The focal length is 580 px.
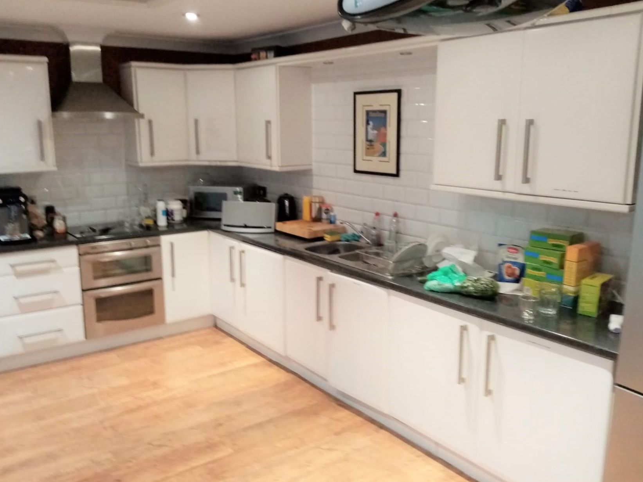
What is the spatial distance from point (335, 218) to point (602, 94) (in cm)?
224

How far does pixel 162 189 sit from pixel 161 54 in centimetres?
112

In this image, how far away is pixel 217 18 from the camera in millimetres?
3857

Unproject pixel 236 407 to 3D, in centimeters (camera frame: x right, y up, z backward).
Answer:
(-51, -100, -348)

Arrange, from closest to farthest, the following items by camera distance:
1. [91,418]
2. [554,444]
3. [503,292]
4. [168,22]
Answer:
[554,444], [503,292], [91,418], [168,22]

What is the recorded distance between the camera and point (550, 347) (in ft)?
7.59

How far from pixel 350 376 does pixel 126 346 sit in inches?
78.4

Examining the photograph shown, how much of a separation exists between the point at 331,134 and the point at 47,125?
1991 millimetres

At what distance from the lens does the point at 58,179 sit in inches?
177

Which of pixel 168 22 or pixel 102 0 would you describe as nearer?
pixel 102 0

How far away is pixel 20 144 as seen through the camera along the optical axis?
3993mm

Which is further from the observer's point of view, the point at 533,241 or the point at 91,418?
the point at 91,418

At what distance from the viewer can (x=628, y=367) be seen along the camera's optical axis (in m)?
2.06

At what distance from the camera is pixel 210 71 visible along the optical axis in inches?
183

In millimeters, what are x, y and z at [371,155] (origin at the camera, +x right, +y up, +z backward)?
(335, 566, -3874)

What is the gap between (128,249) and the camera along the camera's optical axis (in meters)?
4.30

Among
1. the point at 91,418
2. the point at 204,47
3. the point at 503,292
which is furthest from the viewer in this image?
the point at 204,47

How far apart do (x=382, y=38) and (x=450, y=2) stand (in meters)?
2.69

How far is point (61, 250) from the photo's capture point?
4040 millimetres

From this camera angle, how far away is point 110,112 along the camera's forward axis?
4209 mm

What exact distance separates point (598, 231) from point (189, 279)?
10.1 feet

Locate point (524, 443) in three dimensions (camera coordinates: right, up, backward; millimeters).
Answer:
(861, -857, -2459)
